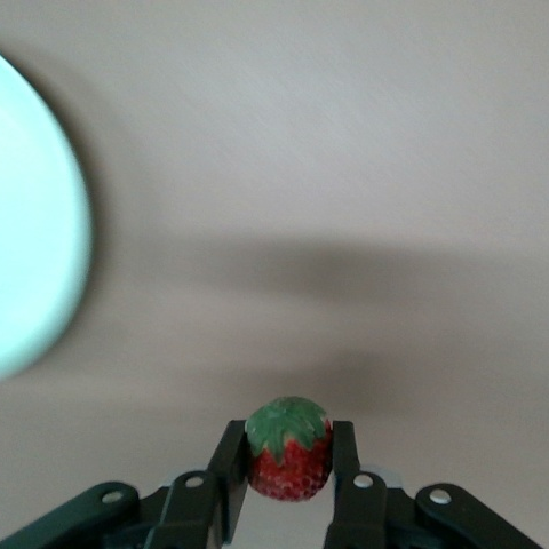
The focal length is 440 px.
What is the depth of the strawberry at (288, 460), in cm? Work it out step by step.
True size ≈ 3.3 cm
Opposite edges: (288, 397), (288, 500)
Size in pixels = 500 − 397 = 103 px
Depth = focal length × true size / size in pixels = 440 × 3.3 / 103 = 14.1 cm
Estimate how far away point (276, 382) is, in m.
0.270
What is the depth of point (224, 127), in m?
0.241
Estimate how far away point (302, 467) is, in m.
0.142
